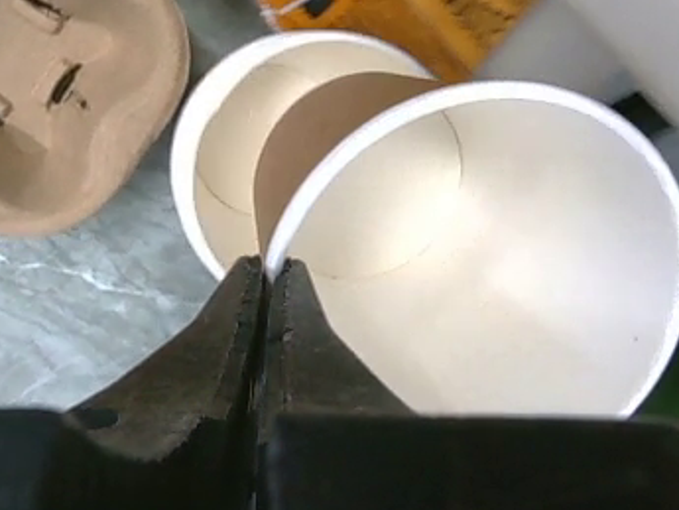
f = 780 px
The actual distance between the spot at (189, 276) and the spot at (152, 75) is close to 4.6 in.
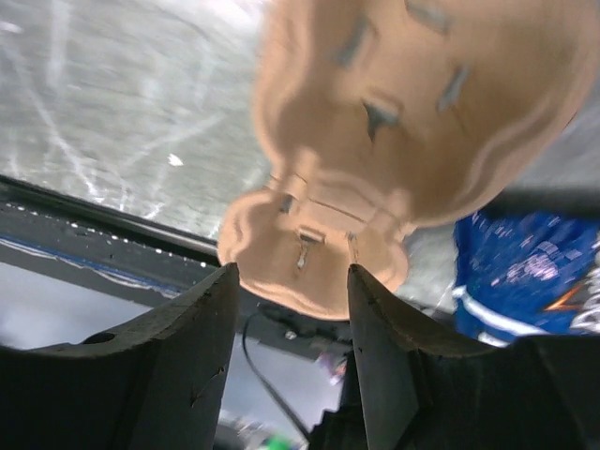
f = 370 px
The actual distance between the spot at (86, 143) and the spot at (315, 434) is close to 10.3 in.
